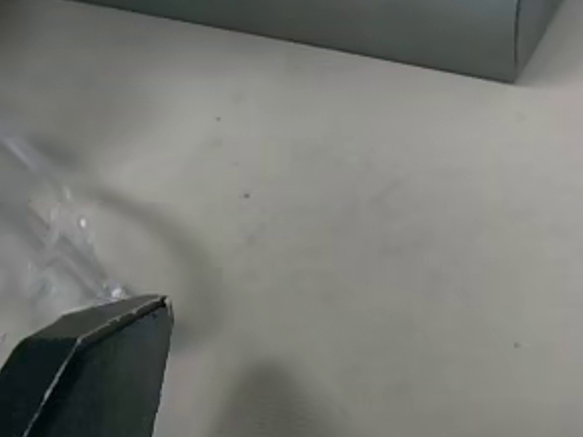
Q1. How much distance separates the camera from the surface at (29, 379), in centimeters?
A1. Somewhere near 7.2 centimeters.

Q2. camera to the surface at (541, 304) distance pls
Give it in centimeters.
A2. Close to 12.2 centimeters.

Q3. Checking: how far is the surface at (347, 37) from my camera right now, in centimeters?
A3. It's roughly 17.2 centimeters from the lens.

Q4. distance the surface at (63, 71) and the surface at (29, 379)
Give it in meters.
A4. Around 0.129 meters, point to point.

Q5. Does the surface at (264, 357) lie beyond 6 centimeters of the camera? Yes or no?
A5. Yes

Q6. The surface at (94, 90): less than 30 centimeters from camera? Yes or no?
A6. Yes

